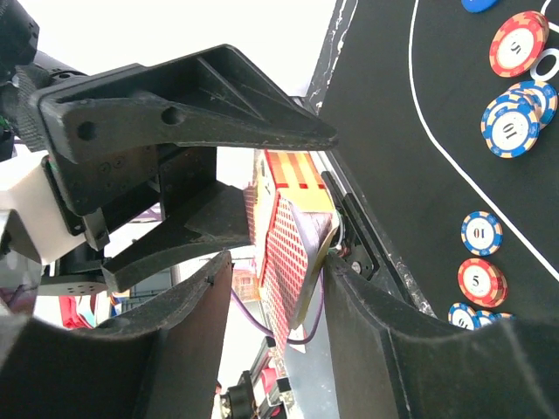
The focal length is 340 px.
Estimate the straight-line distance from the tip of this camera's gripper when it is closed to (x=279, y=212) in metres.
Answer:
0.020

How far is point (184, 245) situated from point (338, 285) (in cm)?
12.0

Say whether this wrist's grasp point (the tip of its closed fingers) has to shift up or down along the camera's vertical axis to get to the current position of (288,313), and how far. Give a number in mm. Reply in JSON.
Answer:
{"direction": "down", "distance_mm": 25}

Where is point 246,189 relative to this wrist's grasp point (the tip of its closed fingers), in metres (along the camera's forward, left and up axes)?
(0.054, 0.018, 0.033)

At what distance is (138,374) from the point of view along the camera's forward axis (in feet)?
0.176

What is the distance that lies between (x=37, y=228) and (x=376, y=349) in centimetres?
16.3

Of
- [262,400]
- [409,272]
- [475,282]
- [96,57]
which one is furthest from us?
[262,400]

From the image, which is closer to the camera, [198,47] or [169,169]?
[169,169]

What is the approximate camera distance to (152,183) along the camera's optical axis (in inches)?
7.94

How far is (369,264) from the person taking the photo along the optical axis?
459 mm

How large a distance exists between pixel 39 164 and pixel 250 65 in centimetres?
11.0

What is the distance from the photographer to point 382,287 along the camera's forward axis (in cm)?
45.5

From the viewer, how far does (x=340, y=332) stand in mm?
103

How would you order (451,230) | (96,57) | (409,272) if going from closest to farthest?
(451,230)
(409,272)
(96,57)

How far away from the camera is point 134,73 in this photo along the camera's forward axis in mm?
142

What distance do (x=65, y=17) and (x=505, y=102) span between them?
0.578 m

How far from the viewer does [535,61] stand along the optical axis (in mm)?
256

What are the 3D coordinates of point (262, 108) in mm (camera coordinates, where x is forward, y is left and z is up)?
(173, 9, 53)

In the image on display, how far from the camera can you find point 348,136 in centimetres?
50.9

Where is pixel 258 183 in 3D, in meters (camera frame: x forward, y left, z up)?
(0.174, 0.011, 0.015)

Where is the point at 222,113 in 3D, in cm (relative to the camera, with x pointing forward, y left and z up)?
(16.4, 2.8, 4.7)

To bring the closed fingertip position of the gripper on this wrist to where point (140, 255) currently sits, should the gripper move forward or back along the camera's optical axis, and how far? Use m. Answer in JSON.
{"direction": "forward", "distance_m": 0.042}

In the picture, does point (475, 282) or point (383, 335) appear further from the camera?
point (475, 282)

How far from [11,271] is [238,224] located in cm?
11.4

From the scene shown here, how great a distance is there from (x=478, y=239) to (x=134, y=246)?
0.286 meters

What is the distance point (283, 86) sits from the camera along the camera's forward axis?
677mm
